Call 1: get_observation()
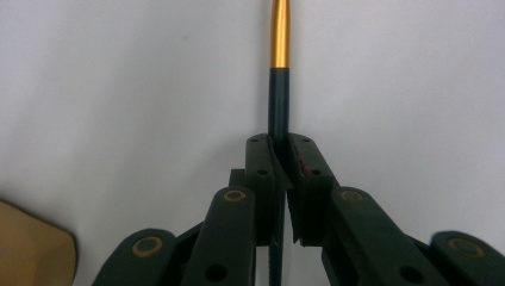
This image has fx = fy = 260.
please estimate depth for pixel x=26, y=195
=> 114 mm
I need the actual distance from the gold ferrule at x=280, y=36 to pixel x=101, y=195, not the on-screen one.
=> 101 mm
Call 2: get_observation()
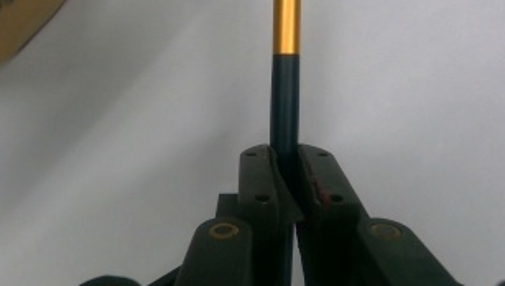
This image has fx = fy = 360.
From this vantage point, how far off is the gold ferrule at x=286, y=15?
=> 80 mm
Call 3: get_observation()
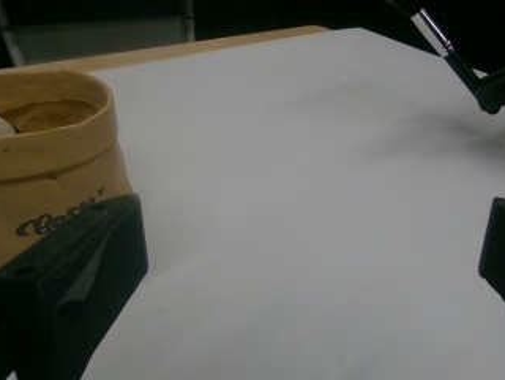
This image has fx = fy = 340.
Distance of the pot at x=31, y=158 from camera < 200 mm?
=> yes
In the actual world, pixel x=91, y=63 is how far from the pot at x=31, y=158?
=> 340 mm
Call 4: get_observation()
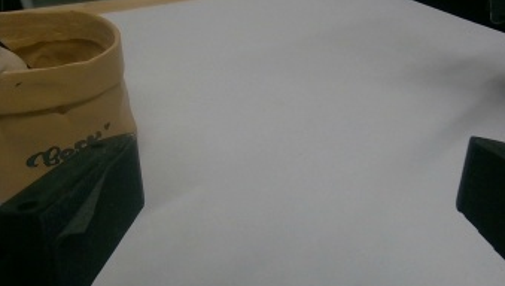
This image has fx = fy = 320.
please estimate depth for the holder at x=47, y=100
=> 140 mm
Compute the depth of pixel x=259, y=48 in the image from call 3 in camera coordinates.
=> 479 mm
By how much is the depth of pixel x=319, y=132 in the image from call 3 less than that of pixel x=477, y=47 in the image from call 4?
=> 94 mm
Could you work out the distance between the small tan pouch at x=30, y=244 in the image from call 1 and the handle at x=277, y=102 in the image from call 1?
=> 112 mm
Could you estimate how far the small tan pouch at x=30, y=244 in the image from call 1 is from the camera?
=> 102 mm
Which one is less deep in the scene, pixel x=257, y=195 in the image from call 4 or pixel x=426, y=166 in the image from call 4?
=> pixel x=257, y=195 in the image from call 4
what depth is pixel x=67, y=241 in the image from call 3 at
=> 65 mm
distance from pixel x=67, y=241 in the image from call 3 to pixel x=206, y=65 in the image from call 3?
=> 380 mm
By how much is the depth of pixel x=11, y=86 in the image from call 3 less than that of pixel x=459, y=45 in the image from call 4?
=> 217 mm
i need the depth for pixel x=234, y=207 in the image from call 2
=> 81 mm
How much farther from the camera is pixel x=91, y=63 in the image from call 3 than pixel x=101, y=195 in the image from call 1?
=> 319 mm
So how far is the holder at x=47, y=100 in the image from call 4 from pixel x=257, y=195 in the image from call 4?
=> 115 mm
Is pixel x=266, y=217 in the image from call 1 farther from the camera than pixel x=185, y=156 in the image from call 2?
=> no
